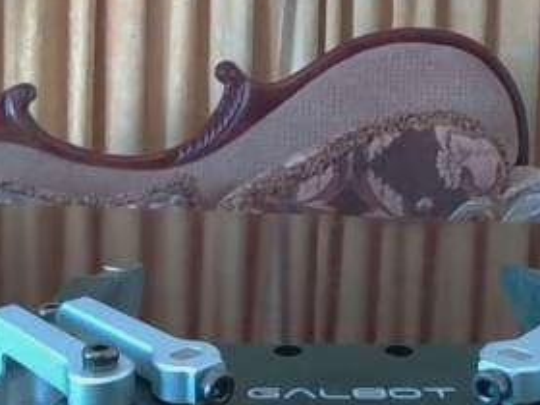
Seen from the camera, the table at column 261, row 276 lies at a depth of 65.2 centimetres.
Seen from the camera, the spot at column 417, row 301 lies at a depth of 60.1 centimetres.
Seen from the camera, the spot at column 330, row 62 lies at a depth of 200.2 centimetres.
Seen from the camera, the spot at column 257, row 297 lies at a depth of 59.7 centimetres.
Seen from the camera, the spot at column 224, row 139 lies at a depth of 203.6 centimetres.
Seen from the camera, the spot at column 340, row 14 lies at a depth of 250.7 centimetres.
